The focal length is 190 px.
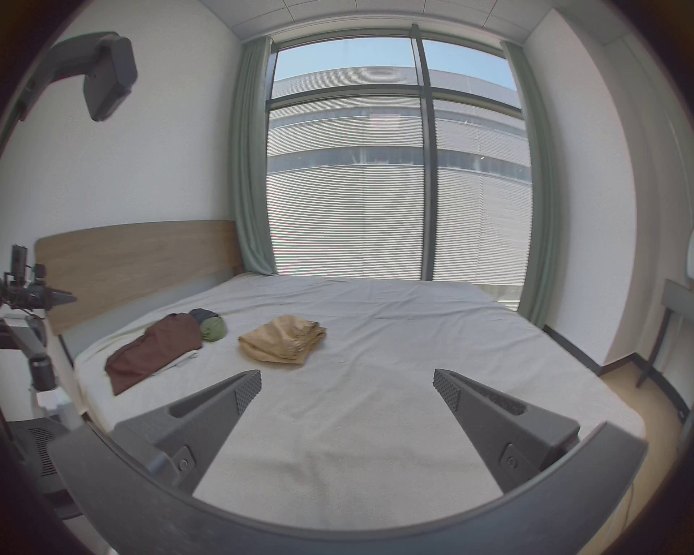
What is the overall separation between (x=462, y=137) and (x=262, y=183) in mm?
1708

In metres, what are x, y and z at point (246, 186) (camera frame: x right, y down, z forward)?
(-0.817, -0.747, 1.339)

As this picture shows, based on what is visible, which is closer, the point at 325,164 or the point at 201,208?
the point at 201,208

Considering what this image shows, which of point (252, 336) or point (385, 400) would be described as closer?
point (385, 400)

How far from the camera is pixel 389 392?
400 mm

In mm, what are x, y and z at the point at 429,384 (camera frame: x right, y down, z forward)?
(211, 269, 413)

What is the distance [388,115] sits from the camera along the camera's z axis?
4.200 ft

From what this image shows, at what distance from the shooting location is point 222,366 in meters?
0.472

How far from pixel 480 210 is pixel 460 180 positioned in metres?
0.293

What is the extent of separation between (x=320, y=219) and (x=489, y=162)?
154.1 cm

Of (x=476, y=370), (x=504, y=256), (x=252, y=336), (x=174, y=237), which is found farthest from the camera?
(x=504, y=256)

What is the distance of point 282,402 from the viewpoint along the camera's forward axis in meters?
0.376

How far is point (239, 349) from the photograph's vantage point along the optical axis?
21.90 inches

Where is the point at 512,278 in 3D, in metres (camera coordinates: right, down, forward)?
(1.466, 0.007, 1.319)

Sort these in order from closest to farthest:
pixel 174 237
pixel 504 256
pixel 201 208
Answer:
pixel 174 237, pixel 201 208, pixel 504 256

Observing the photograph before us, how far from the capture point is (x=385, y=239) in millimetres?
1533

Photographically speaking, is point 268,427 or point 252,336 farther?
point 252,336

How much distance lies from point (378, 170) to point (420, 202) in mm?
433

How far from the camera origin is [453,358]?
1.659 feet

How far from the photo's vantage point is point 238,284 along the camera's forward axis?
125.8cm

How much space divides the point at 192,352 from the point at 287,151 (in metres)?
1.651

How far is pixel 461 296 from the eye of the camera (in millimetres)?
1031

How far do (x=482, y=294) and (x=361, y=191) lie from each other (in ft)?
3.906
